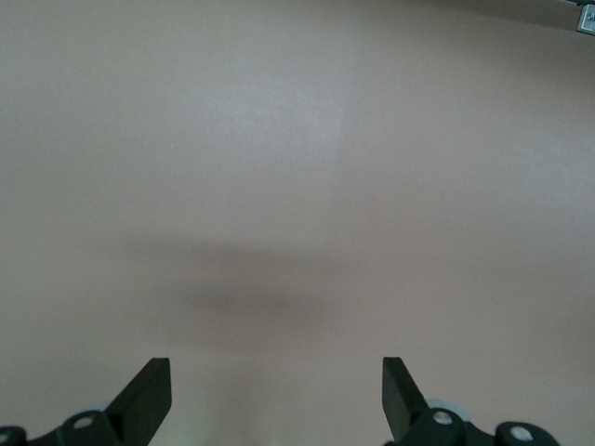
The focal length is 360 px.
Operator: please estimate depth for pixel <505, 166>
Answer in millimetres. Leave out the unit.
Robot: 650
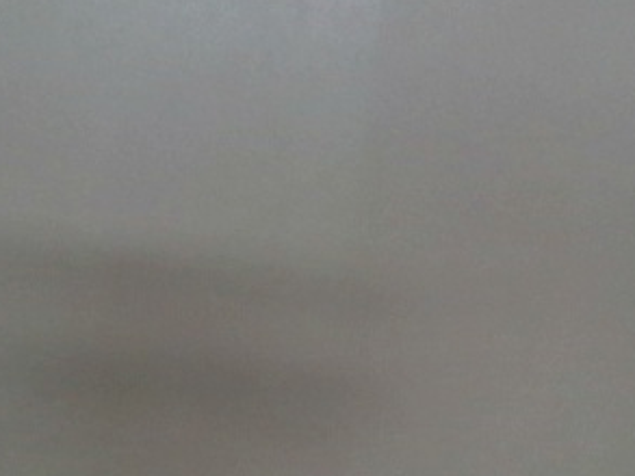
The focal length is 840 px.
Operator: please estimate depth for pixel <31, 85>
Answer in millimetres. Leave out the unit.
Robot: 586
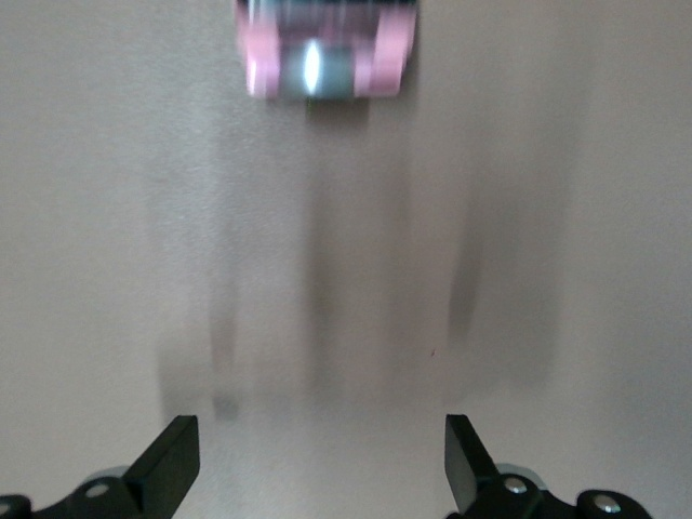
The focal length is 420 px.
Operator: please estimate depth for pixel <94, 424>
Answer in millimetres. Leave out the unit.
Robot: 159
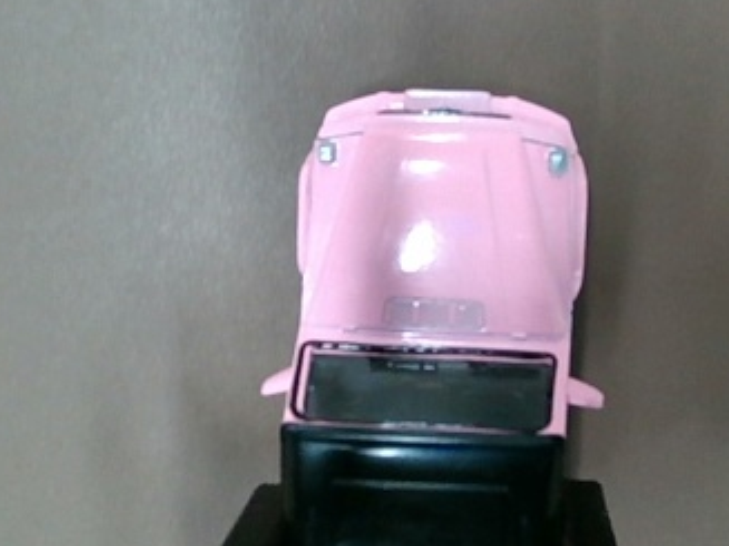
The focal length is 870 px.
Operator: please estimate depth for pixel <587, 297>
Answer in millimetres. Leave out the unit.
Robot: 177
